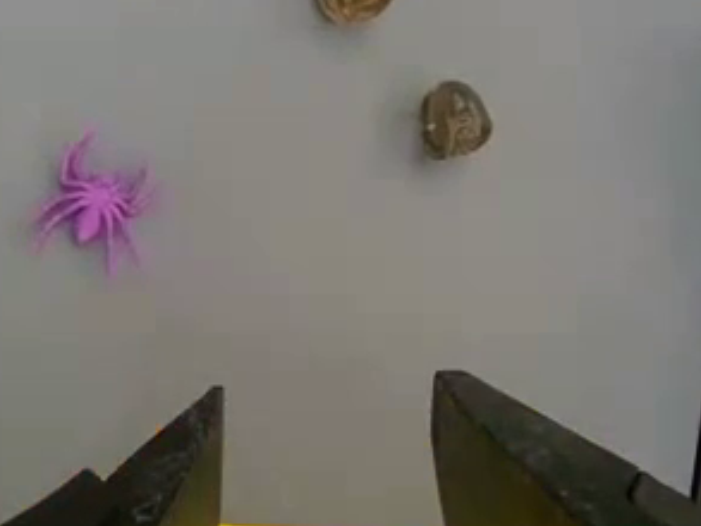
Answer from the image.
does the surface at x=680, y=49 sit further than 27 inches away from the lens
(Y/N)
N
Is the surface at x=240, y=460 nearer the camera than the surface at x=623, y=113 is? (Y/N)
Y
what is distance of the surface at x=561, y=94 to the camera
(Unit: inches)
10.4
Seen from the camera, which is farther off, the surface at x=570, y=312 or the surface at x=132, y=108?
surface at x=570, y=312
